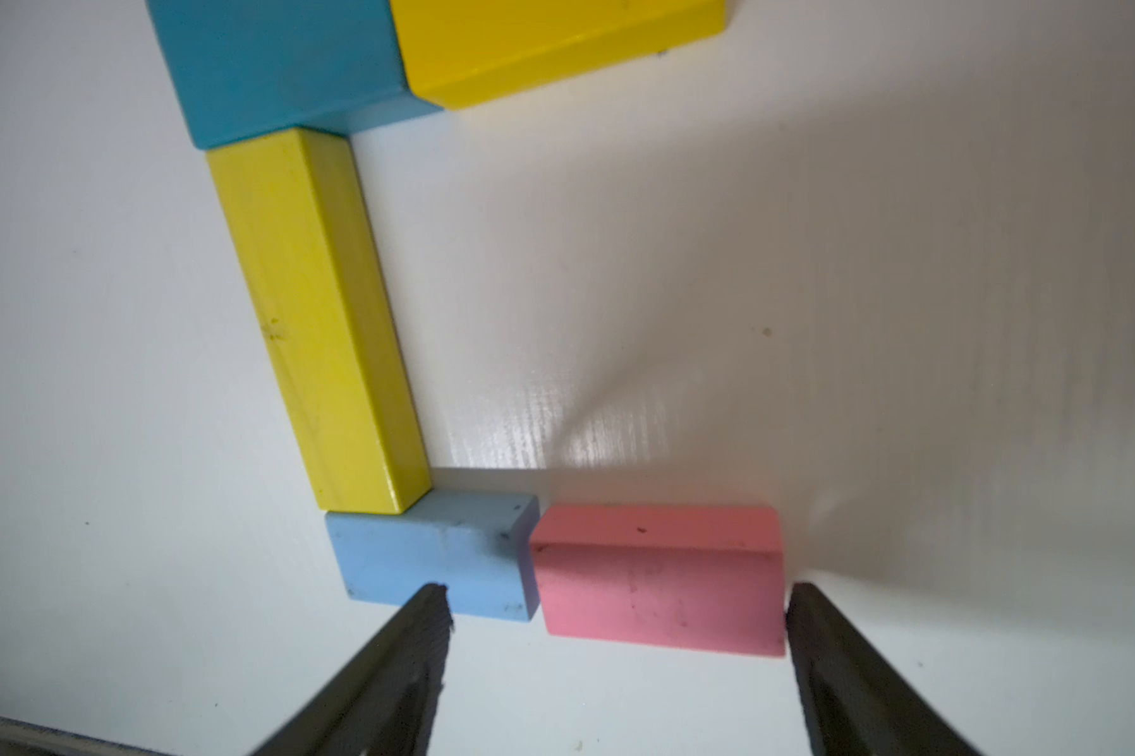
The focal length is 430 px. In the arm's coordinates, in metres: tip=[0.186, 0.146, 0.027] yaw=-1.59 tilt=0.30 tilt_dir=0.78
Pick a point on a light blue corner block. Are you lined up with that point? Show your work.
Light blue corner block: pixel (457, 540)
Spot straight below the gripper: (619, 589)
Offset right in the picture ≈ -0.044 m
Offset up in the picture ≈ 0.005 m
Picture right, in the arm's axes = (cos(yaw), sin(yaw)) = (cos(-1.59), sin(-1.59)) = (-0.019, -1.000)
Picture up, in the arm's axes = (-sin(yaw), cos(yaw)) = (1.000, -0.019)
Move = offset right × picture right + offset up × picture up = -0.044 × (-0.019, -1.000) + 0.005 × (1.000, -0.019) = (0.006, 0.044) m
New position = tip + move = (0.186, 0.146) + (0.006, 0.044) = (0.192, 0.190) m
Length of the move = √(0.006² + 0.044²) = 0.044 m
Lined up (within 0.02 m)? 0.044 ≥ 0.02, so no
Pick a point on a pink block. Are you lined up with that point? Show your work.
Pink block: pixel (651, 575)
Spot straight below the gripper: (619, 589)
Offset right in the picture ≈ 0.008 m
Offset up in the picture ≈ 0.005 m
Picture right, in the arm's axes = (cos(yaw), sin(yaw)) = (cos(-1.59), sin(-1.59)) = (-0.019, -1.000)
Picture up, in the arm's axes = (-sin(yaw), cos(yaw)) = (1.000, -0.019)
Move = offset right × picture right + offset up × picture up = 0.008 × (-0.019, -1.000) + 0.005 × (1.000, -0.019) = (0.005, -0.008) m
New position = tip + move = (0.186, 0.146) + (0.005, -0.008) = (0.191, 0.138) m
Length of the move = √(0.005² + (-0.008)²) = 0.009 m
Lined up (within 0.02 m)? 0.009 < 0.02, so yes
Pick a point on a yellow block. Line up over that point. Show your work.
Yellow block: pixel (284, 175)
Spot straight below the gripper: (619, 589)
Offset right in the picture ≈ -0.079 m
Offset up in the picture ≈ 0.090 m
Picture right, in the arm's axes = (cos(yaw), sin(yaw)) = (cos(-1.59), sin(-1.59)) = (-0.019, -1.000)
Picture up, in the arm's axes = (-sin(yaw), cos(yaw)) = (1.000, -0.019)
Move = offset right × picture right + offset up × picture up = -0.079 × (-0.019, -1.000) + 0.090 × (1.000, -0.019) = (0.092, 0.077) m
New position = tip + move = (0.186, 0.146) + (0.092, 0.077) = (0.278, 0.223) m
Length of the move = √(0.092² + 0.077²) = 0.120 m
Already lined up (within 0.02 m)? 0.120 ≥ 0.02, so no
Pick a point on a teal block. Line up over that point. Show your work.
Teal block: pixel (272, 64)
Spot straight below the gripper: (619, 589)
Offset right in the picture ≈ -0.076 m
Offset up in the picture ≈ 0.110 m
Picture right, in the arm's axes = (cos(yaw), sin(yaw)) = (cos(-1.59), sin(-1.59)) = (-0.019, -1.000)
Picture up, in the arm's axes = (-sin(yaw), cos(yaw)) = (1.000, -0.019)
Move = offset right × picture right + offset up × picture up = -0.076 × (-0.019, -1.000) + 0.110 × (1.000, -0.019) = (0.111, 0.074) m
New position = tip + move = (0.186, 0.146) + (0.111, 0.074) = (0.297, 0.220) m
Length of the move = √(0.111² + 0.074²) = 0.133 m
Already lined up (within 0.02 m)? 0.133 ≥ 0.02, so no
